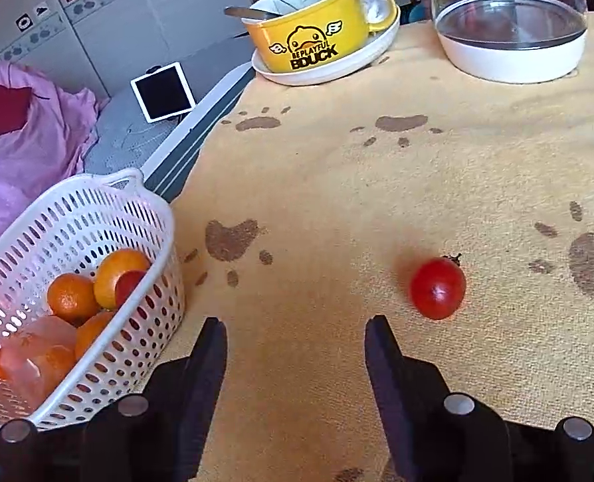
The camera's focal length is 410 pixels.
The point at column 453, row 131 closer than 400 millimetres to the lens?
yes
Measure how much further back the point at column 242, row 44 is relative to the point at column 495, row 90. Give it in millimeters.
1638
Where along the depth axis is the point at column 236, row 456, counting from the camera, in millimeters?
175
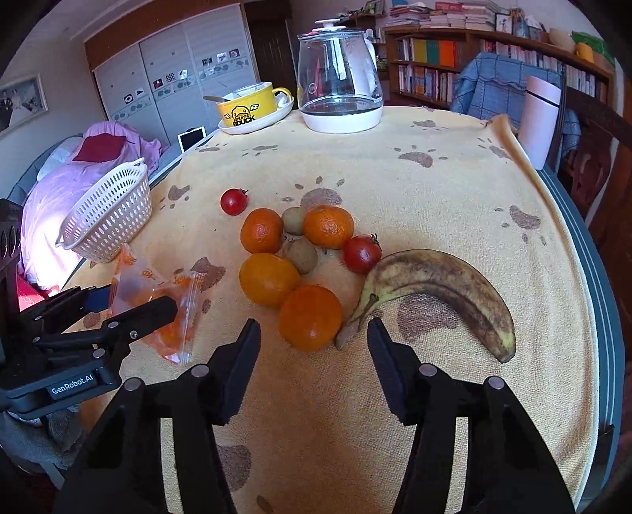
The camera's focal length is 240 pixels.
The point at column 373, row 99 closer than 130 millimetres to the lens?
no
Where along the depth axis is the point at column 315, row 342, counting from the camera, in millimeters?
133
